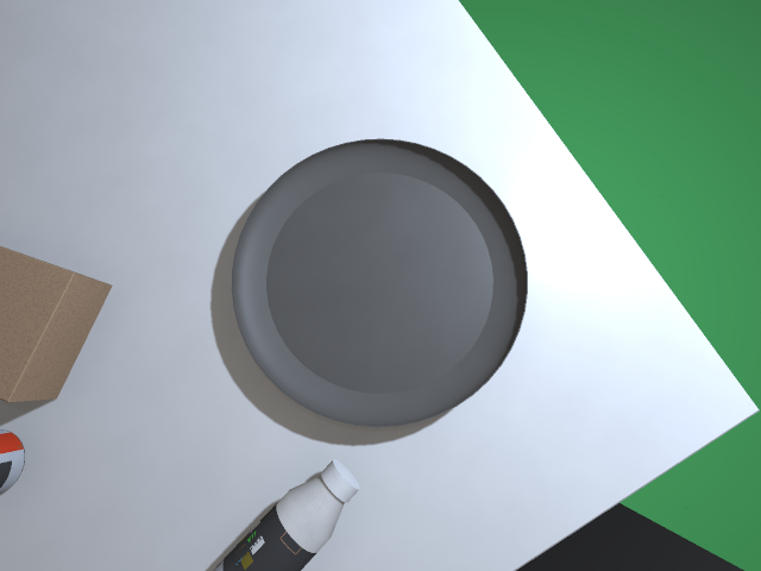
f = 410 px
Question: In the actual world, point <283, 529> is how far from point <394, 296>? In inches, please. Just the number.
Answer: 7.8

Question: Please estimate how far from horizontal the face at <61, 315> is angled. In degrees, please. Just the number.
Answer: 89

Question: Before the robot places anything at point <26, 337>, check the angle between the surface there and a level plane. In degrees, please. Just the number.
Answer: 0

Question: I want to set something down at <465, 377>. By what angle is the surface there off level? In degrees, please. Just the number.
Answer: 27

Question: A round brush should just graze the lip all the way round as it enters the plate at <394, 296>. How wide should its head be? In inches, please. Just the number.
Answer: 10.0

